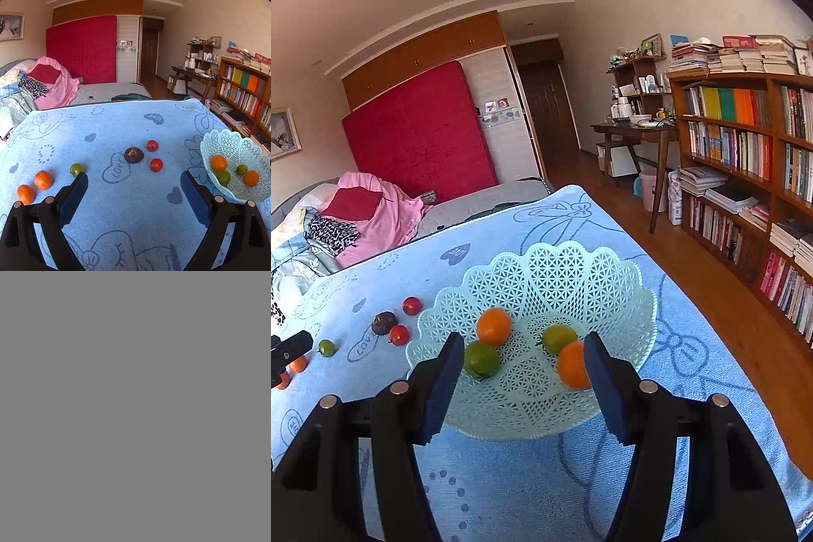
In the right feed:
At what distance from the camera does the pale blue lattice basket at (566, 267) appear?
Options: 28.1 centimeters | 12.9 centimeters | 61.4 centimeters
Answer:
28.1 centimeters
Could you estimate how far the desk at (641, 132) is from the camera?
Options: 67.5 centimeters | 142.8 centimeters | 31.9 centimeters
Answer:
142.8 centimeters
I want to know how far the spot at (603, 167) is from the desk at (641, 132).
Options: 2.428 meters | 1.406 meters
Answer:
1.406 meters
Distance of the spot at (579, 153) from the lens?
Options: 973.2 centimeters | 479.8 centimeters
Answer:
479.8 centimeters
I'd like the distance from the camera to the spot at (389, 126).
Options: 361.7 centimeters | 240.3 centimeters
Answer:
240.3 centimeters
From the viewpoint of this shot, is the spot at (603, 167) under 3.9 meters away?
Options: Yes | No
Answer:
Yes
